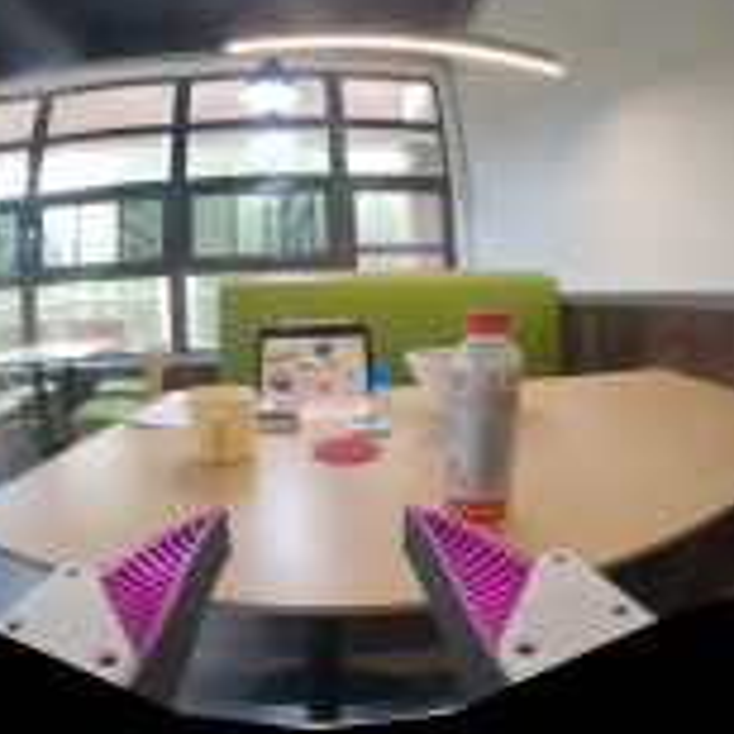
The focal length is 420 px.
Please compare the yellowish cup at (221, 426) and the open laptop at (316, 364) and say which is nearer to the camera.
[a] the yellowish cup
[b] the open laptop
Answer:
[a]
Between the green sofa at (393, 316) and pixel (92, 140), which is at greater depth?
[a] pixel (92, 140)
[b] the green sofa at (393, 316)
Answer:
[a]
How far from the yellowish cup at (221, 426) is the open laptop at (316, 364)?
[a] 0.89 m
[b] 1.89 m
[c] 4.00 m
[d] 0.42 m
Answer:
[d]
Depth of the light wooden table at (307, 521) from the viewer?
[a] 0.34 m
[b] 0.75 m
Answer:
[a]
